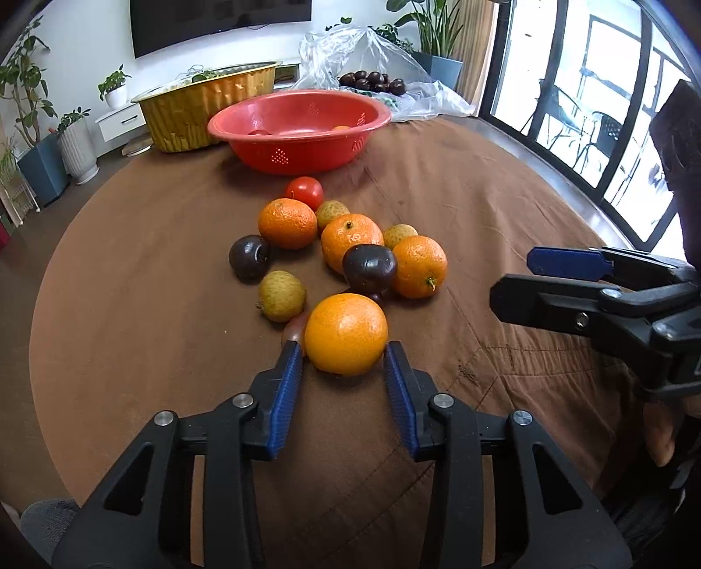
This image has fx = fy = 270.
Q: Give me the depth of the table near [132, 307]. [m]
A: 0.149 meters from the camera.
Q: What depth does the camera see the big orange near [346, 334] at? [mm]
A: About 111 millimeters from the camera.
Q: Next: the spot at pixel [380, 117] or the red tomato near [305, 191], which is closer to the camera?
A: The red tomato near [305, 191] is nearer the lens.
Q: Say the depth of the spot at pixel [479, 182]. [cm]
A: About 27.0 centimeters from the camera.
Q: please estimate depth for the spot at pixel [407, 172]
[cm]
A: Its depth is about 26.7 centimeters.
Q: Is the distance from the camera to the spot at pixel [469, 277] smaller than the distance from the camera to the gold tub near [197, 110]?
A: Yep
